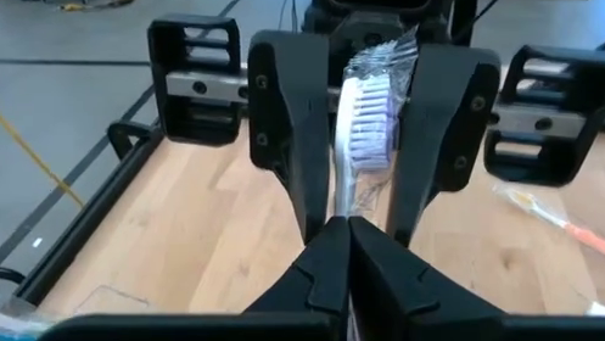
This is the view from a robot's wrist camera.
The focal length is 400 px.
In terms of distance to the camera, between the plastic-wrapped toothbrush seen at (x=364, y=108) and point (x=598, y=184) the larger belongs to point (x=598, y=184).
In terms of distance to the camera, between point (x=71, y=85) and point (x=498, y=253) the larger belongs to point (x=71, y=85).
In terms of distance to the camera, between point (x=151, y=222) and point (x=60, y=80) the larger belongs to point (x=60, y=80).
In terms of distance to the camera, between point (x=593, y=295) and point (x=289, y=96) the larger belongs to point (x=593, y=295).
